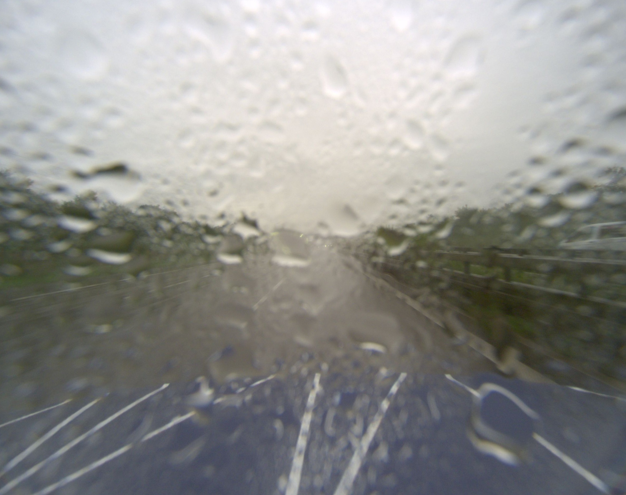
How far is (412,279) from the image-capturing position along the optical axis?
9.23 metres

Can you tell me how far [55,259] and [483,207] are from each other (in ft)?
195

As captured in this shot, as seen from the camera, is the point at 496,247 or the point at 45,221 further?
the point at 496,247

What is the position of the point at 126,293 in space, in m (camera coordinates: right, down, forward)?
(-6.97, 1.71, 9.66)

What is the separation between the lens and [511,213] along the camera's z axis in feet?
125

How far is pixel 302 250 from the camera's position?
3291mm

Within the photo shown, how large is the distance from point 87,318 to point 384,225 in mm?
11427

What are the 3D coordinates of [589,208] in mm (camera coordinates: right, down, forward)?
(30586, -4268, 27224)

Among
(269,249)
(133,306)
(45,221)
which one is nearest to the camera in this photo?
(133,306)

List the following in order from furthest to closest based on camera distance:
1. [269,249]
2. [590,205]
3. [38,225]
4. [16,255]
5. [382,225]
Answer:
1. [269,249]
2. [590,205]
3. [38,225]
4. [16,255]
5. [382,225]

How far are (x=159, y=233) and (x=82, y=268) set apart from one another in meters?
14.6

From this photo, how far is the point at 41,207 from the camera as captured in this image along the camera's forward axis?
19.4 metres

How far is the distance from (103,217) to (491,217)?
172ft

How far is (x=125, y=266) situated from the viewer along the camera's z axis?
21750 millimetres

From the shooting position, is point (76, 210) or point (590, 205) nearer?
point (76, 210)

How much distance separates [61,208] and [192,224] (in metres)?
19.4

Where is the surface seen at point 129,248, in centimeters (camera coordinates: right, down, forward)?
(-1785, 12, 2509)

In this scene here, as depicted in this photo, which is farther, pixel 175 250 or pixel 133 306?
pixel 175 250

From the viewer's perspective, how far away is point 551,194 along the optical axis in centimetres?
3078

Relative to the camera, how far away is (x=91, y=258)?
20.6 metres

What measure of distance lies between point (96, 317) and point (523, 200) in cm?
4675

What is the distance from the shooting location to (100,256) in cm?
2076

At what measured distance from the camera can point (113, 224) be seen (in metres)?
25.4
